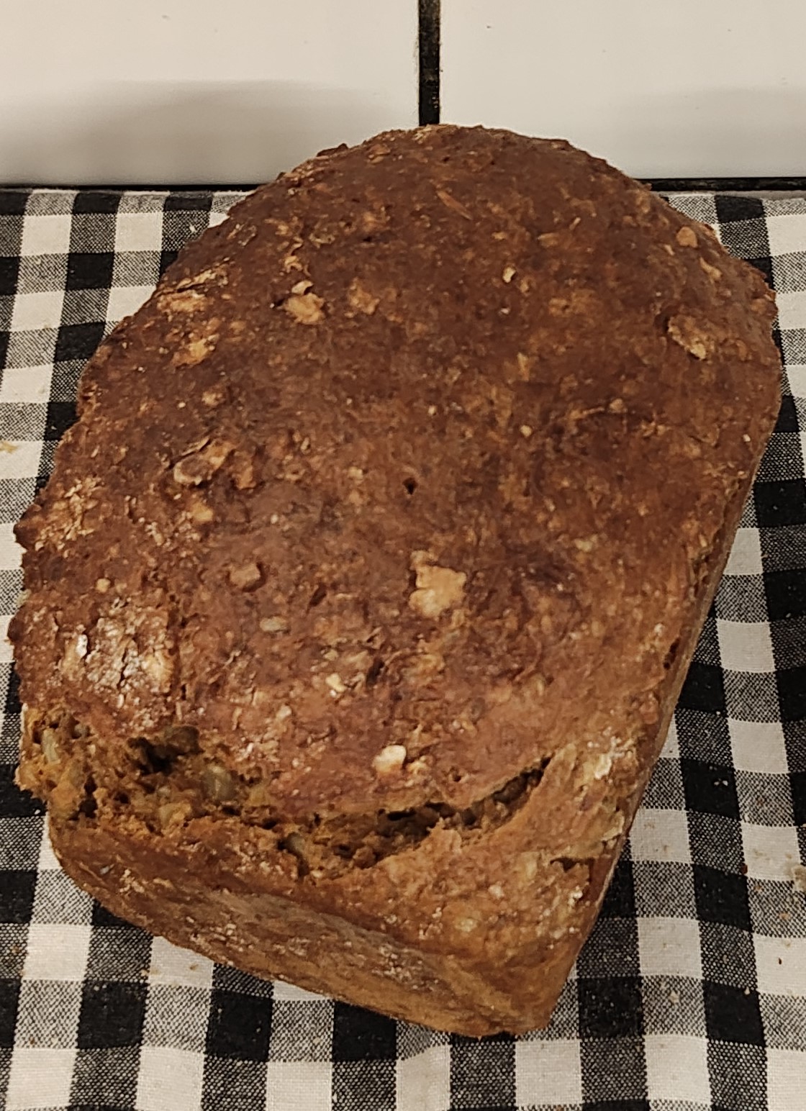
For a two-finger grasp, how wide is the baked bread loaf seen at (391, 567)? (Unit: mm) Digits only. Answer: 150
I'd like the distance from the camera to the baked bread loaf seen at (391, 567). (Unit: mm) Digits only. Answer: 441
